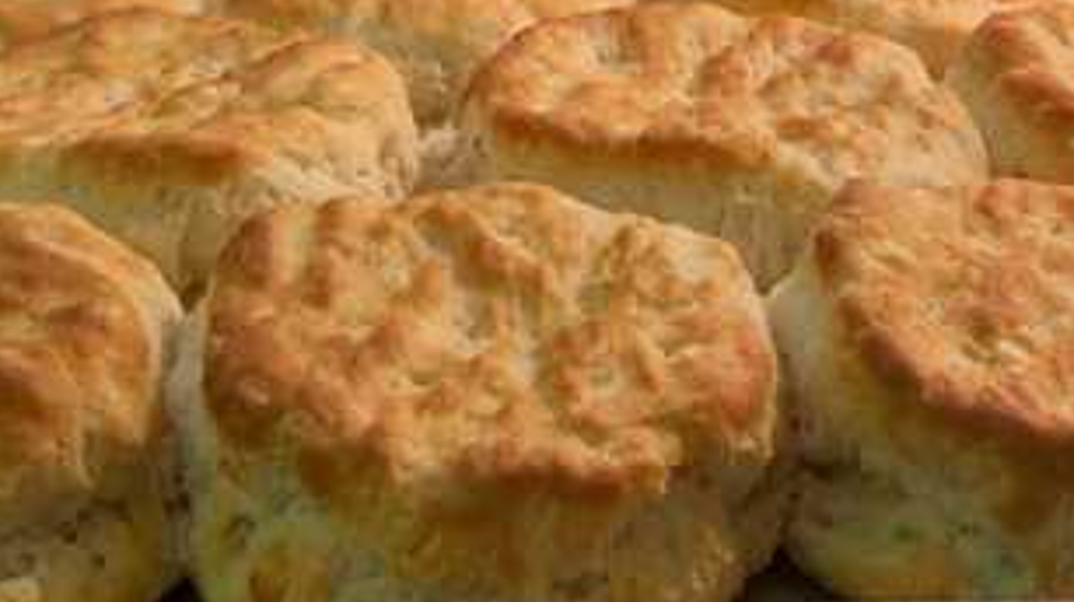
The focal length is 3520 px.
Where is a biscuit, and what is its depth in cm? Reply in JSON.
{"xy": [477, 411], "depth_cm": 45.2}
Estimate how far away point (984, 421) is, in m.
0.447
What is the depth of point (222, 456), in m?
0.455
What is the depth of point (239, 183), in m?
0.513
